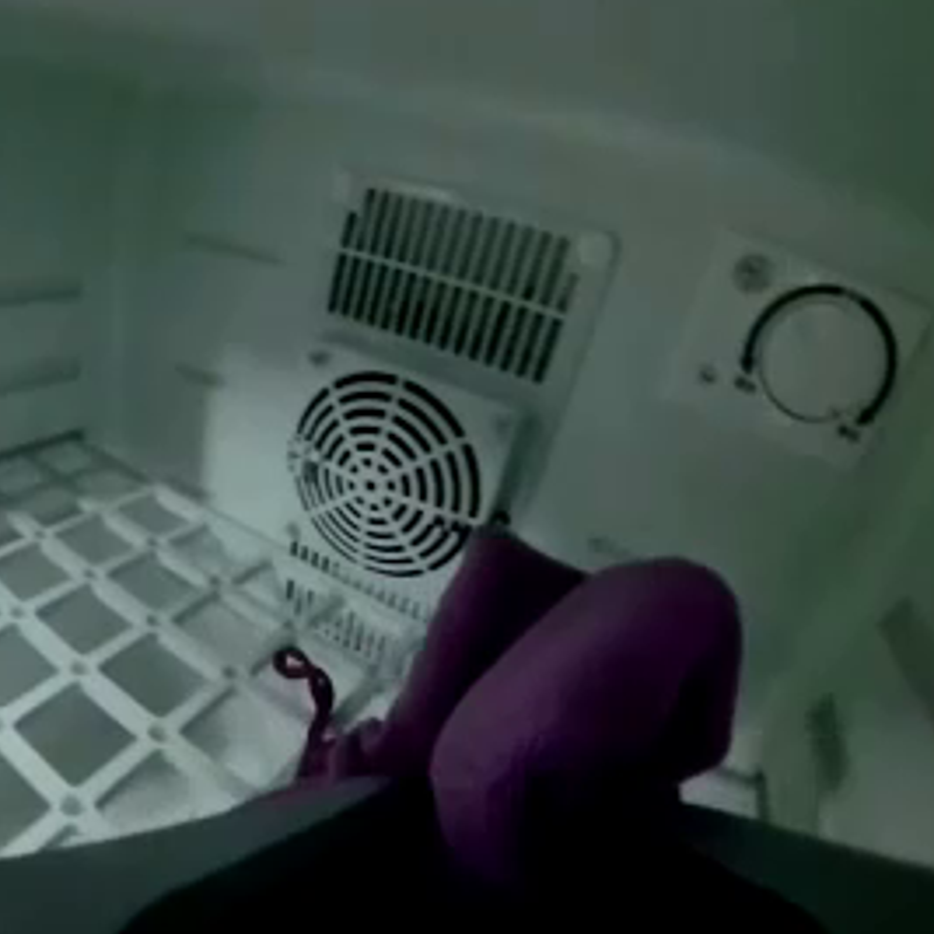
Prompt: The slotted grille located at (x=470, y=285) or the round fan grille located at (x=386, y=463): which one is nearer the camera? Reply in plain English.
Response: Of the slotted grille located at (x=470, y=285) and the round fan grille located at (x=386, y=463), the shallower in depth is the slotted grille.

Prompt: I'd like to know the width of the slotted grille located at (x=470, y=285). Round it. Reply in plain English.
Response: Side to side, the width of the slotted grille located at (x=470, y=285) is about 4 centimeters.

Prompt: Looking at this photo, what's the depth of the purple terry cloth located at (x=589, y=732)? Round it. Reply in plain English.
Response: Looking through the camera, the purple terry cloth located at (x=589, y=732) is about 8 centimeters away.

